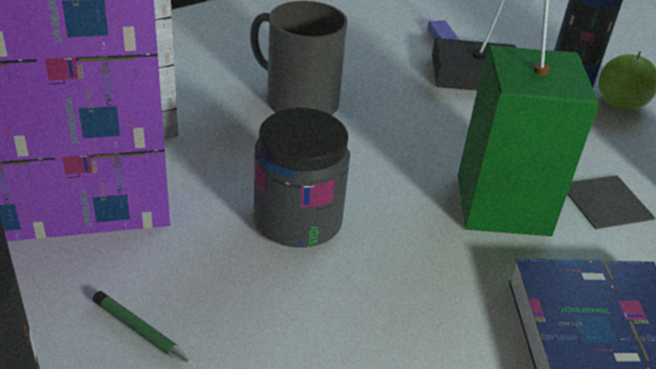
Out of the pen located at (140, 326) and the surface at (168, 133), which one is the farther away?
The surface at (168, 133)
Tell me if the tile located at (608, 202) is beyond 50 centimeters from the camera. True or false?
True
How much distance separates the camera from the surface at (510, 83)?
Around 67.0 centimeters
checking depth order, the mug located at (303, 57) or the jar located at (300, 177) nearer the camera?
The jar
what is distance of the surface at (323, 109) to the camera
Around 87.8 centimeters
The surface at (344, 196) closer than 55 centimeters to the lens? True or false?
False
